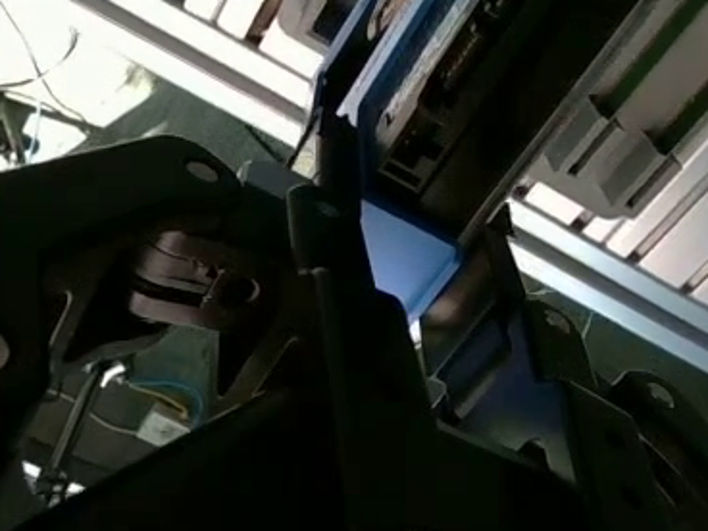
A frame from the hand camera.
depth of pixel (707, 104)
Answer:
0.358 meters.
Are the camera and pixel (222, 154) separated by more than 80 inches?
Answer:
No.
